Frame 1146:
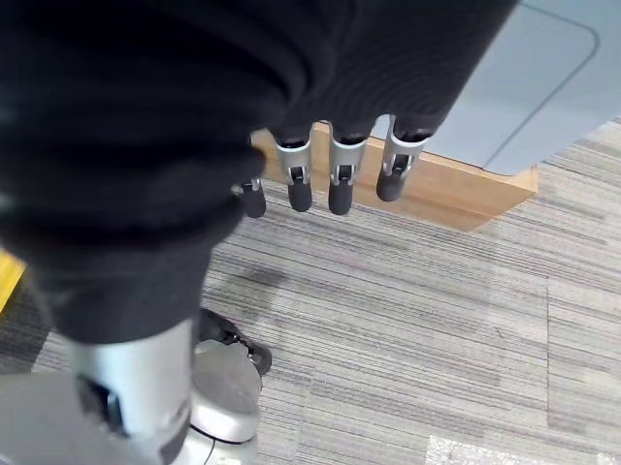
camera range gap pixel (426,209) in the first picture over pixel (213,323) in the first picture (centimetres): 11.2
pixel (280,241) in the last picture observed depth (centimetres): 61.6
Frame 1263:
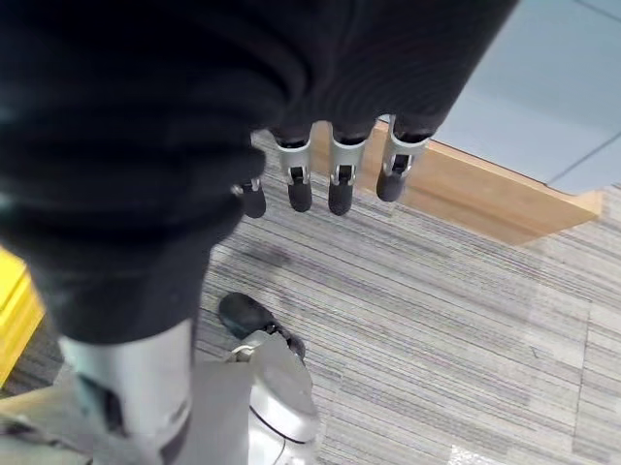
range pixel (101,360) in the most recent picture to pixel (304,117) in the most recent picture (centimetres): 8.4
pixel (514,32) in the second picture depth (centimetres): 30.5
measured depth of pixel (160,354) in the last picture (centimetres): 7.9
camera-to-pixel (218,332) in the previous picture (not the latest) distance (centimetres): 50.9
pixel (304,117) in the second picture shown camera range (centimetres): 9.0
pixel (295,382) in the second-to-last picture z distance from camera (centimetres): 54.0
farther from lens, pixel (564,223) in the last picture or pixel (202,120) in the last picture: pixel (564,223) in the last picture
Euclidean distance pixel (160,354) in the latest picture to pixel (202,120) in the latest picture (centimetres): 5.9
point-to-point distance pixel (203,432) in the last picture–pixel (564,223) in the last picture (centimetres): 64.6
